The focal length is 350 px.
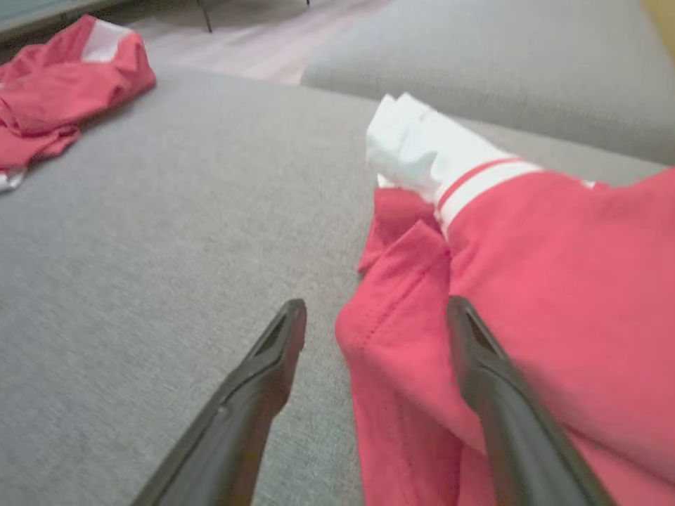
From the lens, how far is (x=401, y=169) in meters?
0.153

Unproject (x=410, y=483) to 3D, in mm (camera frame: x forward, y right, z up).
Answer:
(101, 23, -72)

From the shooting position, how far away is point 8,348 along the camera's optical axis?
0.550 ft

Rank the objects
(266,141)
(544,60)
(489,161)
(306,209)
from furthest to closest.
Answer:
(544,60), (266,141), (306,209), (489,161)

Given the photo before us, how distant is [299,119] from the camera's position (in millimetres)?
315

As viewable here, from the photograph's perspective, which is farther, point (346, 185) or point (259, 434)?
point (346, 185)

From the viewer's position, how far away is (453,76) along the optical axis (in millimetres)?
470

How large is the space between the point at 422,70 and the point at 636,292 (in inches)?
18.67

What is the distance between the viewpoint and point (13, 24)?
1.628 metres

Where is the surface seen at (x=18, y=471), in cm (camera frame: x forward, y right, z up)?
(12.9, -12.1, -8.3)

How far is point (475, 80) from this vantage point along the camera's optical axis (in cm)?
46.0

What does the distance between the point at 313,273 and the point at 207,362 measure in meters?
0.064

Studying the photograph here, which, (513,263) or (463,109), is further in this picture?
(463,109)

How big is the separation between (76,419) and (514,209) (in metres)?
0.186

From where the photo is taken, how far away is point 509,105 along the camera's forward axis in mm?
432

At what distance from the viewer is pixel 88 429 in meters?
0.136

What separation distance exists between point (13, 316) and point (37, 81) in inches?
9.50

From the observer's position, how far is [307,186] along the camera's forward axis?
23.6 cm

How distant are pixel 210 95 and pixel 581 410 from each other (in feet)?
1.287

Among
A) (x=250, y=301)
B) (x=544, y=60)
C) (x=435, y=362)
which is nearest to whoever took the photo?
(x=435, y=362)

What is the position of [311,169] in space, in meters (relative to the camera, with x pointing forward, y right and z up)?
(0.252, -0.017, 0.058)

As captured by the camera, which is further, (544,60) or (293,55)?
(293,55)

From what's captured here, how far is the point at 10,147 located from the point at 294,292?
0.826 feet
